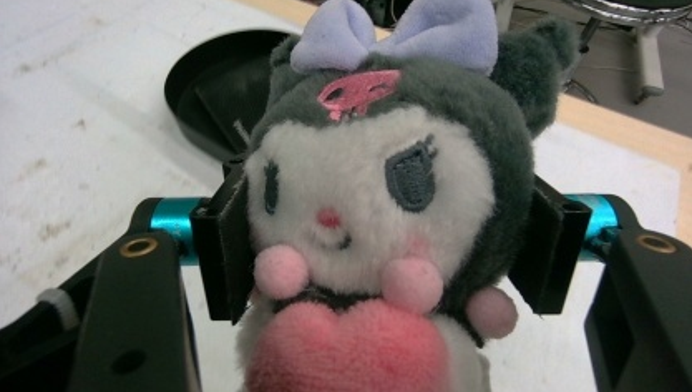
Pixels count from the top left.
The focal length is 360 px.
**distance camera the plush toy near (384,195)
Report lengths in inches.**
2.8 in.

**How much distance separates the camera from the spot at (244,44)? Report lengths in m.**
Close to 0.376 m.

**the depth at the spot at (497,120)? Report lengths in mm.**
I'd estimate 72 mm.

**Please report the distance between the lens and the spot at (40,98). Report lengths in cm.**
Approximately 35.0 cm.

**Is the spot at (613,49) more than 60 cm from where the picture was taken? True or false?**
true

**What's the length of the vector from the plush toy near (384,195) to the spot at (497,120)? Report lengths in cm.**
It comes to 2.7 cm.

